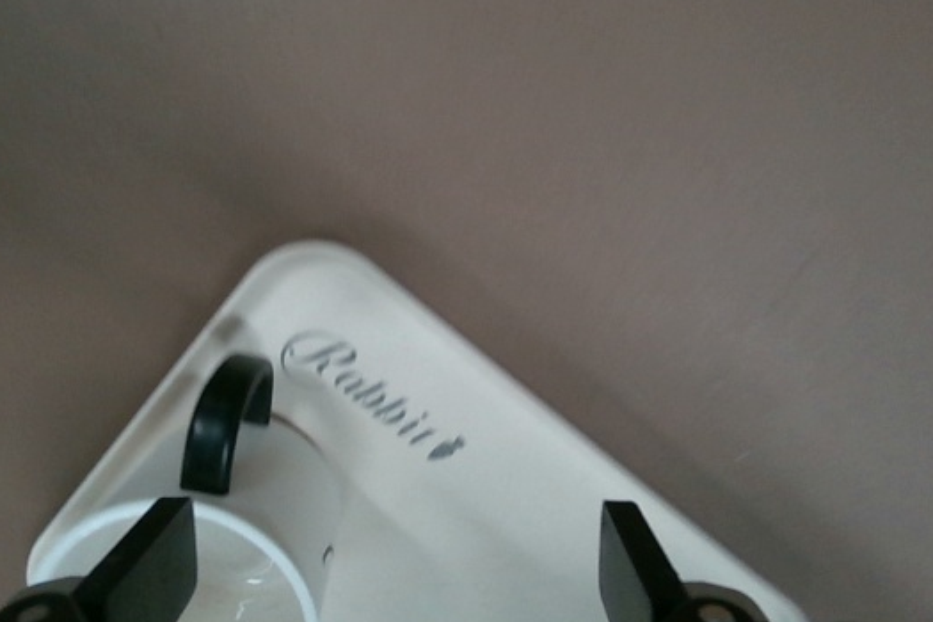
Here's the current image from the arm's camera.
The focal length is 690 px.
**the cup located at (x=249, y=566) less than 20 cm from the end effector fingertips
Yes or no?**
Yes.

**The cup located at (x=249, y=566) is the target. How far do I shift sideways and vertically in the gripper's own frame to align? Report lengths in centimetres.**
Shift 6.6 cm left and 6.2 cm down.

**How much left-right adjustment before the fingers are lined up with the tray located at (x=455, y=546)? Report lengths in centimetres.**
Estimate: 1.7 cm right.

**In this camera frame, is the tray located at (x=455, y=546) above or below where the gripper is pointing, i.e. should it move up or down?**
That's a move down.

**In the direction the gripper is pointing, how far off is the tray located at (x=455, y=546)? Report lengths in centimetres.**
I'd say 13.3 cm.

